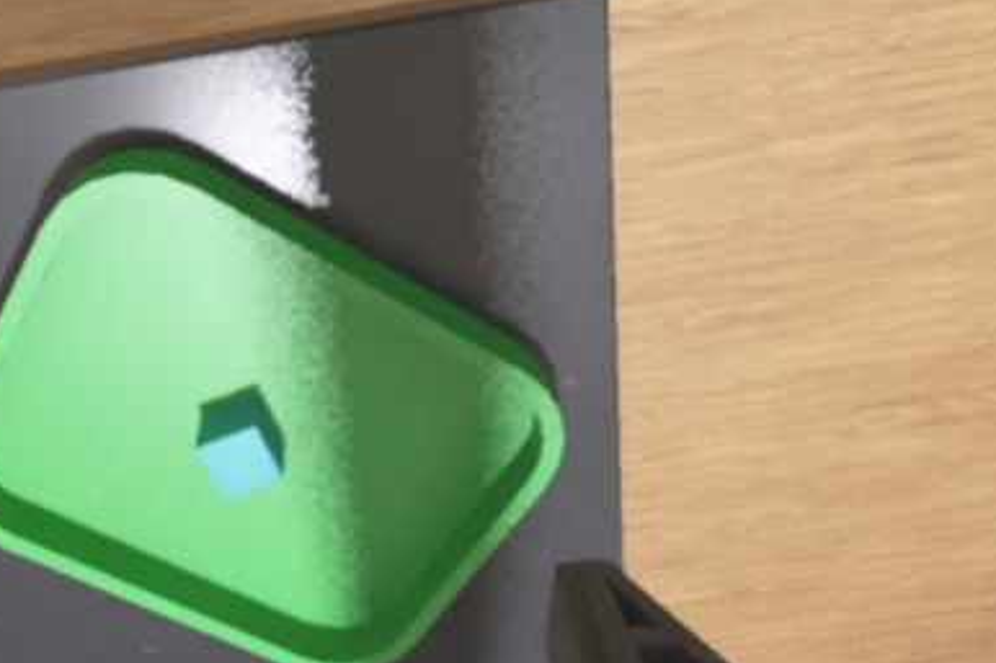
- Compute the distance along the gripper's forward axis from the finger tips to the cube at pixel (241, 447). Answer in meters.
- roughly 0.261 m
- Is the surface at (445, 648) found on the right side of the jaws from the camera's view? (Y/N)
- Y
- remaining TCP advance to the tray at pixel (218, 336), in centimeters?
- roughly 28.7 cm
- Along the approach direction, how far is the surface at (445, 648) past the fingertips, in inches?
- roughly 11.5 in
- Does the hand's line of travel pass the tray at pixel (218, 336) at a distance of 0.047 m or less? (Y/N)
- N
